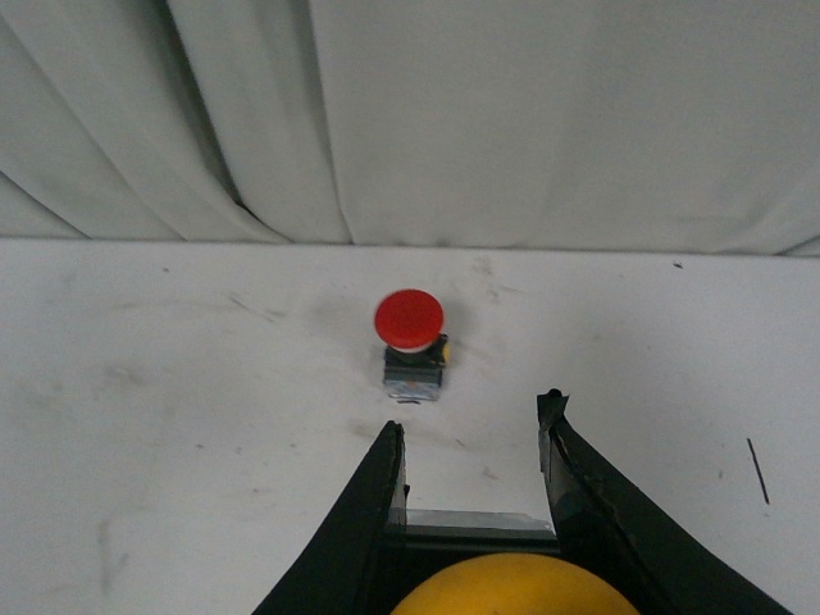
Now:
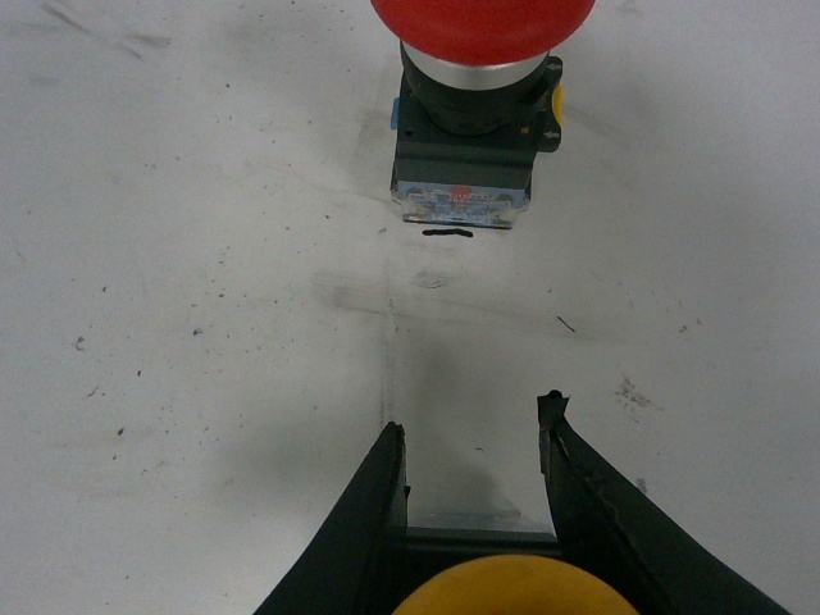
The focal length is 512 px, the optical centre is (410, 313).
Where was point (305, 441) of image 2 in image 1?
[340, 495]
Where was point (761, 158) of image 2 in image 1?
[552, 369]
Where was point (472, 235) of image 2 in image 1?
[419, 403]
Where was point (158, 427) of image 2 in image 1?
[272, 488]
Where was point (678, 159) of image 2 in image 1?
[514, 369]
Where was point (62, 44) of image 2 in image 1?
[236, 314]
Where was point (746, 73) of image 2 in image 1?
[547, 331]
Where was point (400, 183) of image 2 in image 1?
[386, 380]
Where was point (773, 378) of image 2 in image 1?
hidden
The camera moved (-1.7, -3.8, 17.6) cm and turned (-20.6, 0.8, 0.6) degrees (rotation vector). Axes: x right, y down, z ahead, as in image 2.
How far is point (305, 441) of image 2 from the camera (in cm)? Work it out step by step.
In image 1: (340, 495)
Lens distortion: small
With the camera's turn undone = (340, 495) rotated by (20.6, -0.8, -0.6) degrees = (338, 305)
Disparity in y = 305 - 441 = -136 px
Pixels from centre = 305 - 313 = -8 px
Depth = (focal length * move down - pixels from centre * move ahead) / disparity = (512 * (-3.8) - (-8) * 17.6) / (-136) = (-1945.6 - (-140.8)) / (-136) = -1804.8 / (-136) = 13.3 cm
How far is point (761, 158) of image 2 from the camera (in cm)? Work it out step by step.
In image 1: (552, 369)
Lens distortion: small
With the camera's turn undone = (552, 369) rotated by (20.6, -0.8, -0.6) degrees = (548, 181)
Disparity in x = 548 - 761 = -213 px
Pixels from centre = 548 - 410 = 138 px
Depth = (focal length * move right - pixels from centre * move ahead) / disparity = (512 * (-1.7) - 138 * 17.6) / (-213) = (-870.4 - 2428.8) / (-213) = -3299.2 / (-213) = 15.5 cm
